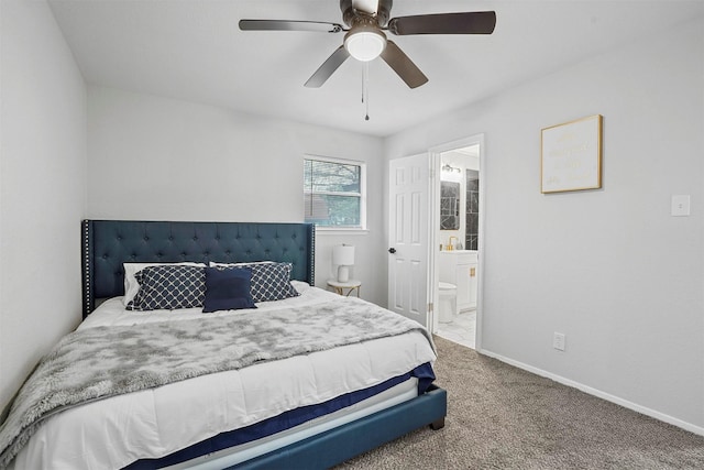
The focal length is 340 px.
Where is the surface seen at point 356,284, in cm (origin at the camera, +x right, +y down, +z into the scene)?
(6, 58, 394)

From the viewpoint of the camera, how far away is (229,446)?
141cm

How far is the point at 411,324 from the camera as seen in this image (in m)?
2.14

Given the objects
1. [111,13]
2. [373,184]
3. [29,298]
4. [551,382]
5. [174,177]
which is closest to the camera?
[29,298]

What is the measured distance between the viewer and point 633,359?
90.8 inches

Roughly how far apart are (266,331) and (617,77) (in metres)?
2.92

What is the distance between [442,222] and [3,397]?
482cm

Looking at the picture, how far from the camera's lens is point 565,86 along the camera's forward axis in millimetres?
2666

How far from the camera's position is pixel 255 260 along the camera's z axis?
3.63 meters

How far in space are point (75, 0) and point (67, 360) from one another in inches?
76.3

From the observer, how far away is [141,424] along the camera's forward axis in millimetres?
1229

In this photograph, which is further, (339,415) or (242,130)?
(242,130)

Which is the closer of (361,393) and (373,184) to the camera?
(361,393)

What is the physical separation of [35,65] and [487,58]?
278cm

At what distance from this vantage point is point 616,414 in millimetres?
2240

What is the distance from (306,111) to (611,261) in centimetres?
304

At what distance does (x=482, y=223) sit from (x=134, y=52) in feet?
10.6

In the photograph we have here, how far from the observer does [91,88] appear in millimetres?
2984

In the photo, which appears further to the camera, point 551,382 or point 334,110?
point 334,110

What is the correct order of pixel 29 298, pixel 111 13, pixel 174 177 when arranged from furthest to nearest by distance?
pixel 174 177
pixel 111 13
pixel 29 298

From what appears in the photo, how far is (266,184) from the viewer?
150 inches

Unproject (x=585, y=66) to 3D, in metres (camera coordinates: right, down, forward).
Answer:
(1.75, -1.26, 2.54)

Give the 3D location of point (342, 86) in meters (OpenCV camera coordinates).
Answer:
(-0.08, -1.31, 2.98)
